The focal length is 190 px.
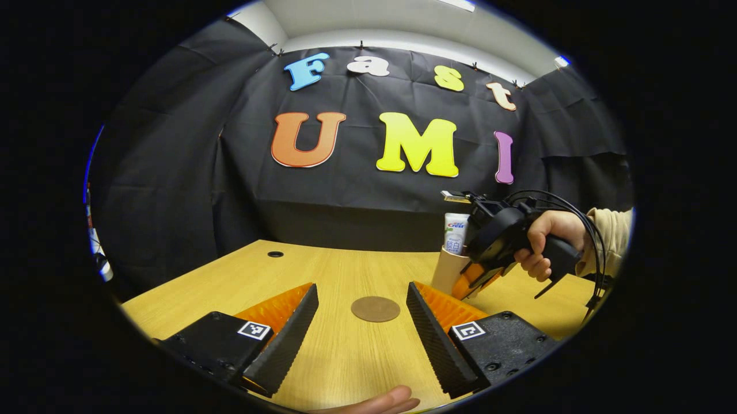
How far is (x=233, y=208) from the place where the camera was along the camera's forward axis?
58.2 centimetres

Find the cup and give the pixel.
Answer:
(447, 269)

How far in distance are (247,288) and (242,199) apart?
17.73 inches

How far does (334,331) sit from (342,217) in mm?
468

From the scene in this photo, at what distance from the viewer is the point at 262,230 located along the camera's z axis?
631 mm

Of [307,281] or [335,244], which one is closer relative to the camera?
[307,281]

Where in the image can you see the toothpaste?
(455, 233)

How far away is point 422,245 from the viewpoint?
0.688 m

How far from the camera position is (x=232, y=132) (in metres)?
0.545

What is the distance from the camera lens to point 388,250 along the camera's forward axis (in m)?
0.676

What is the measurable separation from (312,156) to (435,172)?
481mm

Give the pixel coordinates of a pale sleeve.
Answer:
[610, 241]

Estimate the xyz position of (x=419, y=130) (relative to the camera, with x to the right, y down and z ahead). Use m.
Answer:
(0.223, -0.377, 0.687)

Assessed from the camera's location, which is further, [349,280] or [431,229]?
[431,229]

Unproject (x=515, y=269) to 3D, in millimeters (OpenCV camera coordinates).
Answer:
(506, 231, 443)

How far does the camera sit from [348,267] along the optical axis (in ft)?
1.593

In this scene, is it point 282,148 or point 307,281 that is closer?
point 307,281

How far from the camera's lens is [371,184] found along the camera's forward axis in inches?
25.99

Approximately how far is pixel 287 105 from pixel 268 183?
0.405 metres

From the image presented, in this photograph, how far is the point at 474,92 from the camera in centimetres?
72.2

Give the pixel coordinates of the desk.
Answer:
[345, 356]

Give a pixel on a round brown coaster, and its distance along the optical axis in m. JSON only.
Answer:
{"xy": [375, 309], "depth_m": 0.285}
